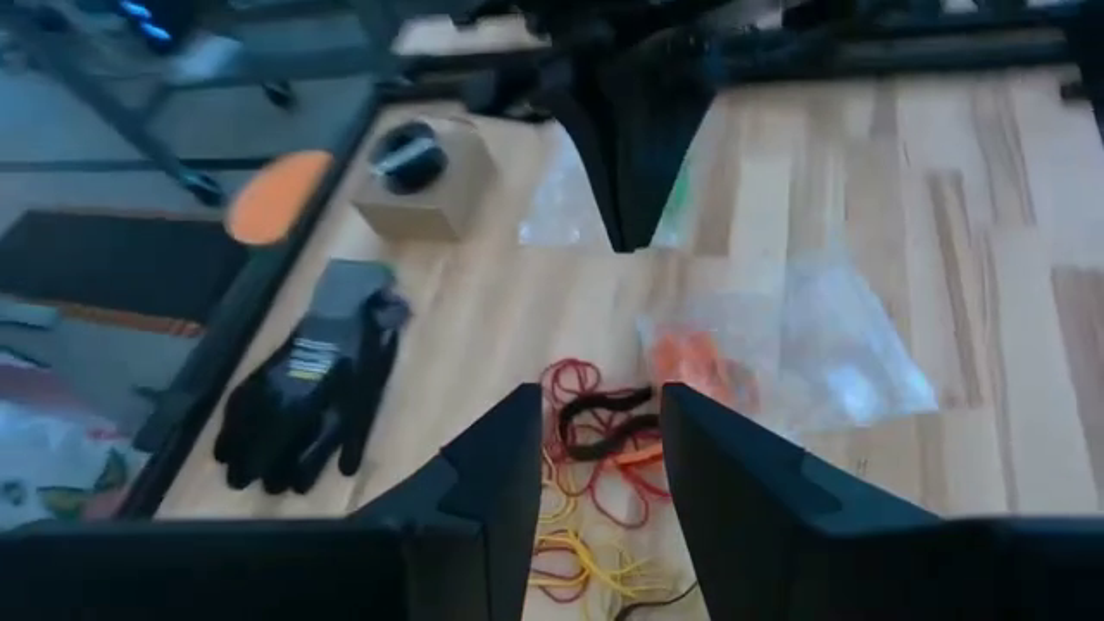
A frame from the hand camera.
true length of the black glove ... 22.2cm
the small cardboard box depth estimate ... 54.4cm
